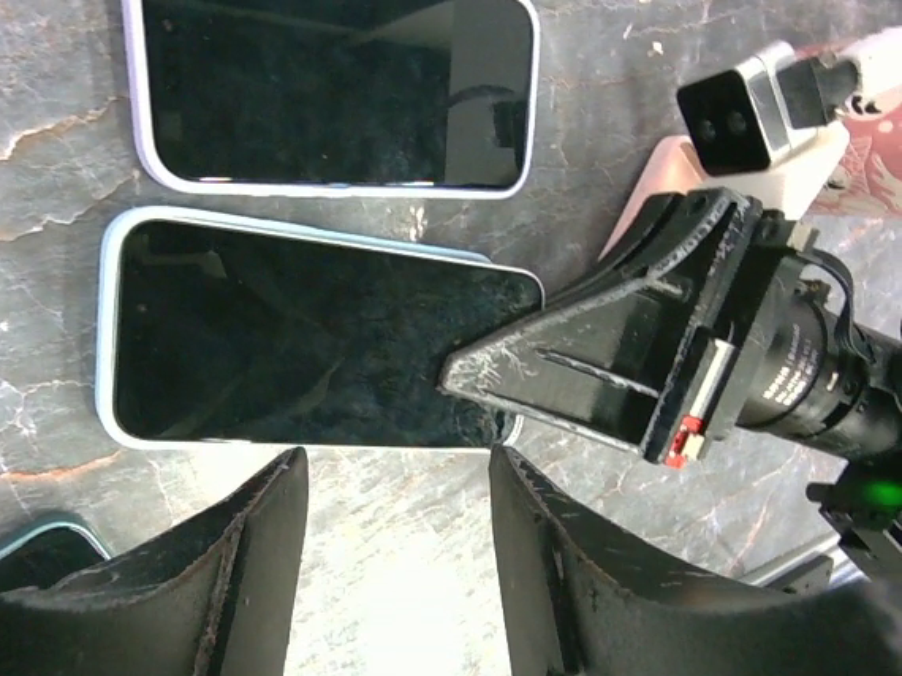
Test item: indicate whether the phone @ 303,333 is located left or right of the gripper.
left
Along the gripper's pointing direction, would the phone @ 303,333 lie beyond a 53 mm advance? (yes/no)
Yes.
